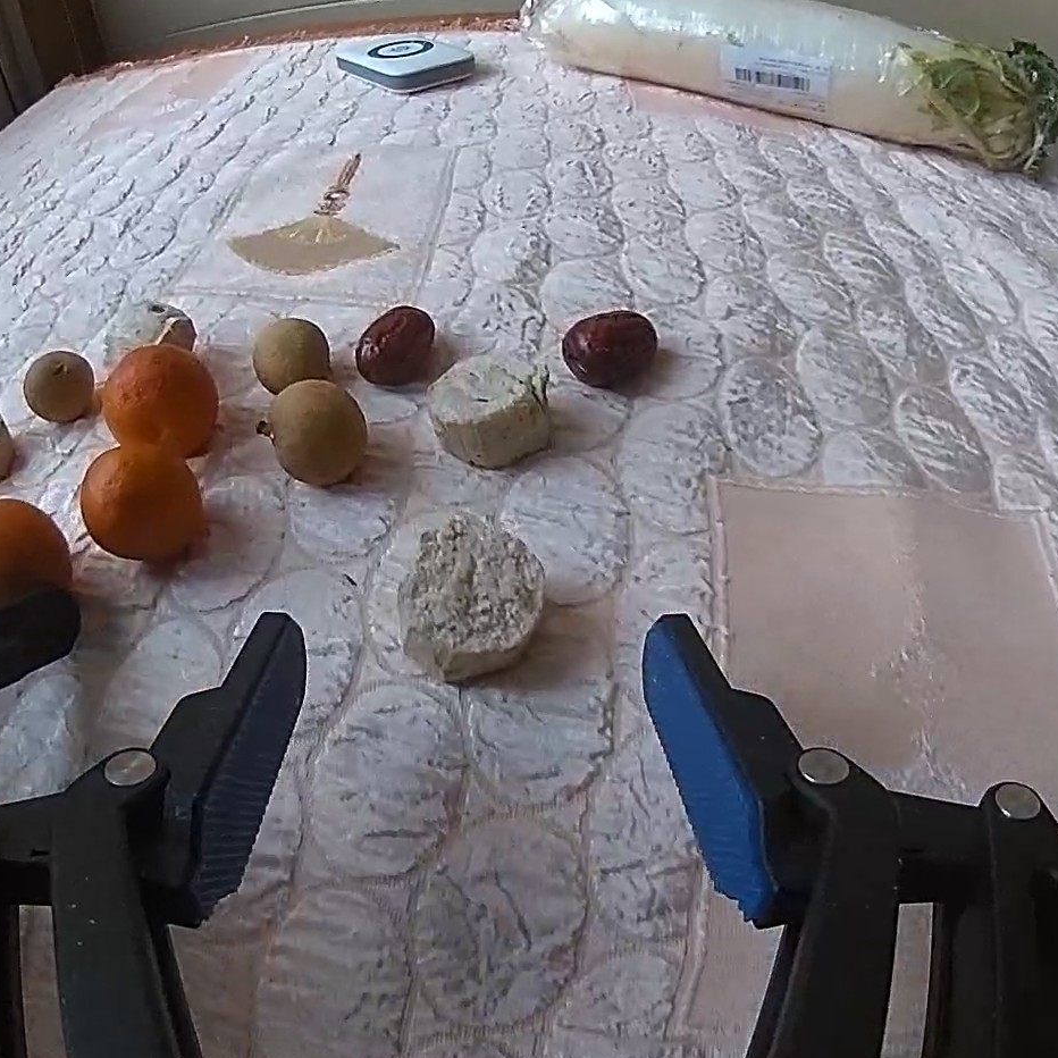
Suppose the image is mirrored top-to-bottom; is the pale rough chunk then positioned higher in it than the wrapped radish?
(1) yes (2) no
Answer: 1
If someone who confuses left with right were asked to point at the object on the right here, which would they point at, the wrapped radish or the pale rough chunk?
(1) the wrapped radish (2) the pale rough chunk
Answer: 2
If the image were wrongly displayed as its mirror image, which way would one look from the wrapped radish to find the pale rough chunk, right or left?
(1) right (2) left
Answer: 1
